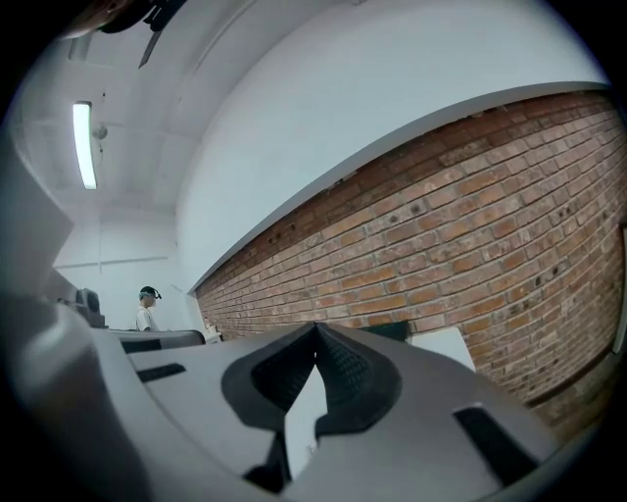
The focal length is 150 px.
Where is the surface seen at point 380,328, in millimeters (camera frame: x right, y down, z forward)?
(253, 311, 520)

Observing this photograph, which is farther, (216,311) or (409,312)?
(216,311)

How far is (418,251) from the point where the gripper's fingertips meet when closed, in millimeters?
521

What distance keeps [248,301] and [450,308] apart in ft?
4.039

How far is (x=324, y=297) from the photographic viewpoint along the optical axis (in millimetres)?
689

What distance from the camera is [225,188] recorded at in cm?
91.9

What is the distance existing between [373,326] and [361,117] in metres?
0.804

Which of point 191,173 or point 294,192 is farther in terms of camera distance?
point 191,173

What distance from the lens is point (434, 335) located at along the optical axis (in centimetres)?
41.2

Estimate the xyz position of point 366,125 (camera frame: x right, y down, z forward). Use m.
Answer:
(0.168, -0.417, 0.396)

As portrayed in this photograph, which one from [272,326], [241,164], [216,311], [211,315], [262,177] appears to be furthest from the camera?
[211,315]

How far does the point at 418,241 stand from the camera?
0.467 meters

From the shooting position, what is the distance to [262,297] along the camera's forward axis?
96.2 cm

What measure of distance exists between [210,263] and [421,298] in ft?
4.892

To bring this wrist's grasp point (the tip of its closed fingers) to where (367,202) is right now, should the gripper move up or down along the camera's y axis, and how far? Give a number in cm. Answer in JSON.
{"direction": "up", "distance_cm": 24.4}

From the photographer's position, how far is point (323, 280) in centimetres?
68.8

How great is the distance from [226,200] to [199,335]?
1.049 m

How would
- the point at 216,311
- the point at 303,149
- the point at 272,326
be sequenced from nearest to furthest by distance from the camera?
1. the point at 303,149
2. the point at 272,326
3. the point at 216,311

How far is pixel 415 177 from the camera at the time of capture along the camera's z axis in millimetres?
452

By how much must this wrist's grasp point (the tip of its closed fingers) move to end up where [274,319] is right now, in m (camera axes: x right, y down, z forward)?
(-0.269, 0.400, 0.797)

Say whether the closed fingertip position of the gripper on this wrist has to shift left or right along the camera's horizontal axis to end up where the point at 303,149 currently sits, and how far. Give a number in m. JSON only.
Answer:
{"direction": "left", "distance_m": 0.049}

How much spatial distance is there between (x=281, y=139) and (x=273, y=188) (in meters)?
0.251

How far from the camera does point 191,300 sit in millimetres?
1987

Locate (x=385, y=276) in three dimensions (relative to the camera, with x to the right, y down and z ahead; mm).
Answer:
(265, 103, 536)

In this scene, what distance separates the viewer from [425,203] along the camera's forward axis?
445 millimetres

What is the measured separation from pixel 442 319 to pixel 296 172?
80.6 centimetres

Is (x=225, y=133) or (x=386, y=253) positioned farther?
(x=225, y=133)
